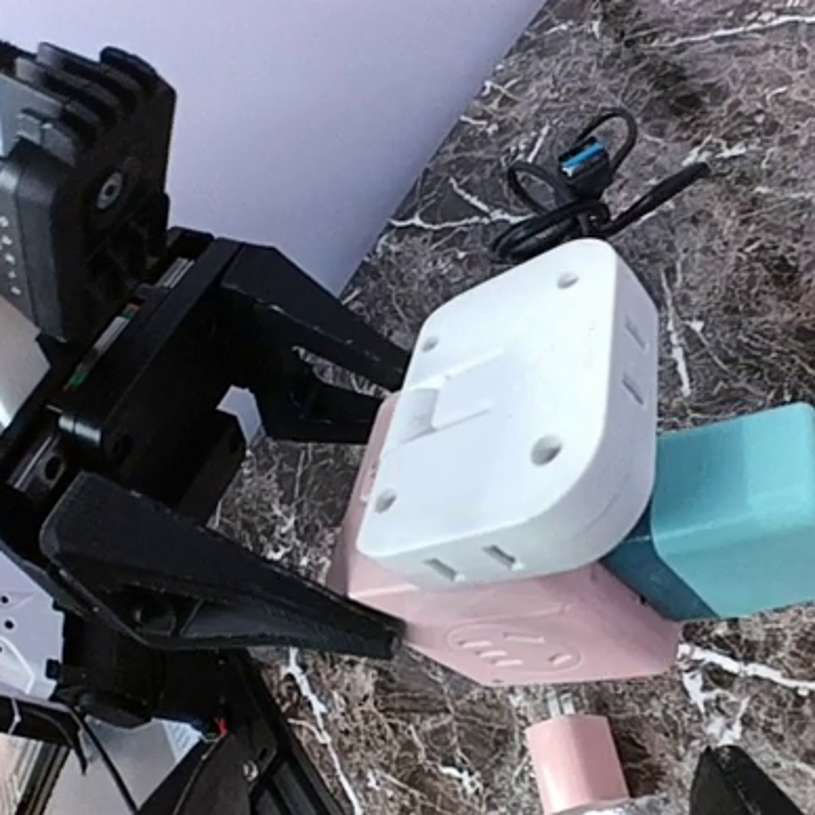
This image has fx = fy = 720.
Which of left or right would make the claim 'the teal plug isn't on the gripper's ___' the truth, judging by the camera view?
Answer: Left.
Pushed sideways the long way to the frame's border, which border does the teal plug hit, right or left?
Answer: Left.
If you convert top-origin pixel y to y-up coordinates using y' = height - y, which has the smaller y', the teal plug or the socket?
Answer: The socket.
Would the test x > width / 2 evaluate to true for the socket?
Answer: Yes.
